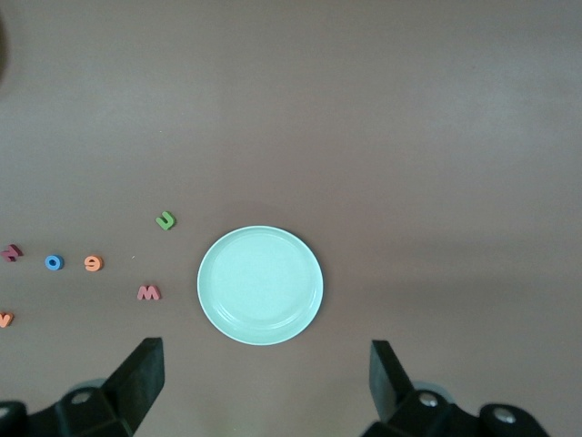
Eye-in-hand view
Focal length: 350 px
depth of the blue plate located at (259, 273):
0.57 m
left or right from the gripper to the blue plate:
left
